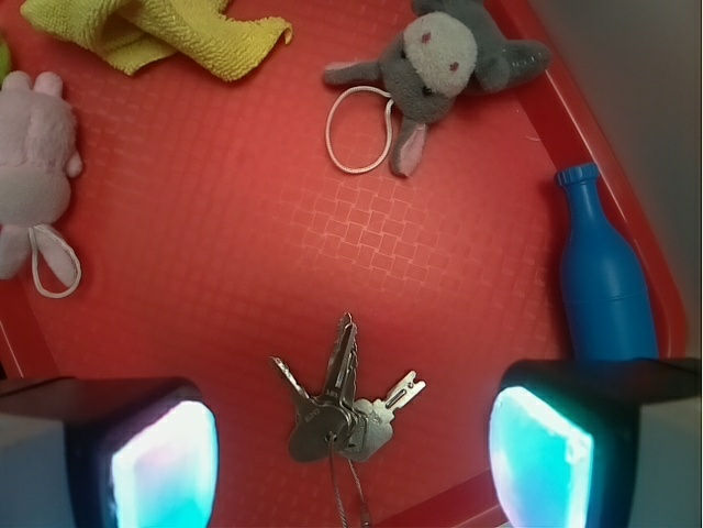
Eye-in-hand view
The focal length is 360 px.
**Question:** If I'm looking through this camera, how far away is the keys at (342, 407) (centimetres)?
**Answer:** 16.4 centimetres

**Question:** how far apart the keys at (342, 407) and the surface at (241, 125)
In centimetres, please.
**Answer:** 14.1 centimetres

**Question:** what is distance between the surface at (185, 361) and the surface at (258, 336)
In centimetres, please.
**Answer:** 3.9 centimetres

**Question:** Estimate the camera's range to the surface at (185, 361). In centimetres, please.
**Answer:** 17.5 centimetres

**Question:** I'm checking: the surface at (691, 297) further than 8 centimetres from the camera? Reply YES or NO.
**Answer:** YES

